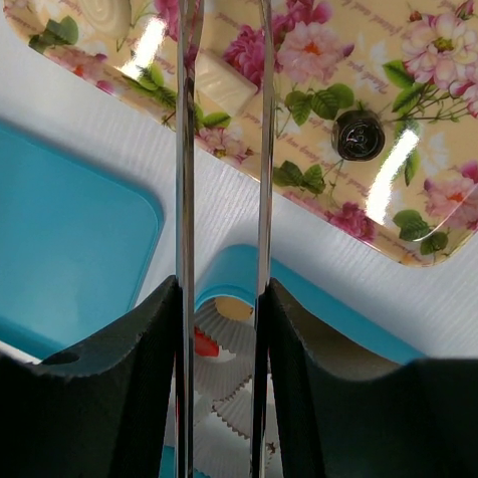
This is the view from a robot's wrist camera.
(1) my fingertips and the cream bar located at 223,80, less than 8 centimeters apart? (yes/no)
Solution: no
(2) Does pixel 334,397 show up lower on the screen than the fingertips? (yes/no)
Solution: yes
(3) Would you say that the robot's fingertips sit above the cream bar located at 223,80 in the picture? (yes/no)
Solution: no
